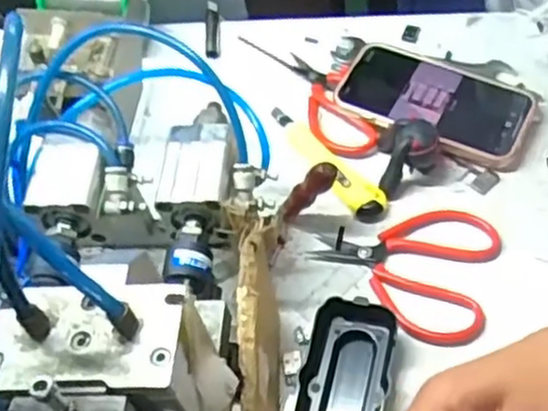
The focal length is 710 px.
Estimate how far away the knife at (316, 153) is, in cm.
54.5
